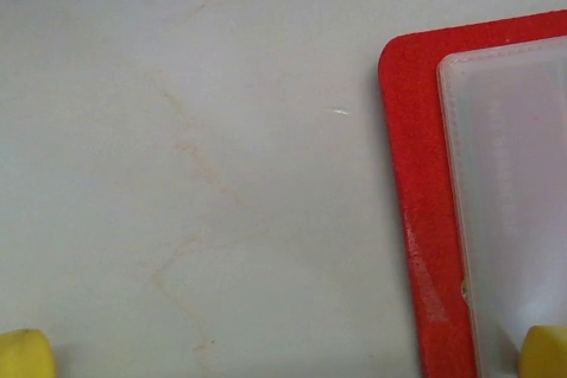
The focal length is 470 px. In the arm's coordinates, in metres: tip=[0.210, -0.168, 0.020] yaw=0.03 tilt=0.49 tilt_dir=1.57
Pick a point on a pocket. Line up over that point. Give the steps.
Pocket: at (561, 193)
Where the gripper would land: (283, 341)
Offset right in the image ≈ 0.060 m
Offset up in the image ≈ 0.031 m
Image right, in the arm's axes = (cos(yaw), sin(yaw)) = (cos(0.03), sin(0.03)) = (1.000, 0.030)
Image up, in the arm's axes = (-sin(yaw), cos(yaw)) = (-0.030, 1.000)
Move = offset right × image right + offset up × image up = 0.060 × (1.000, 0.030) + 0.031 × (-0.030, 1.000) = (0.059, 0.033) m
New position = tip + move = (0.210, -0.168) + (0.059, 0.033) = (0.269, -0.135) m
Distance to move = √(0.059² + 0.033²) = 0.068 m
Already lined up (within 0.02 m)? 0.068 ≥ 0.02, so no
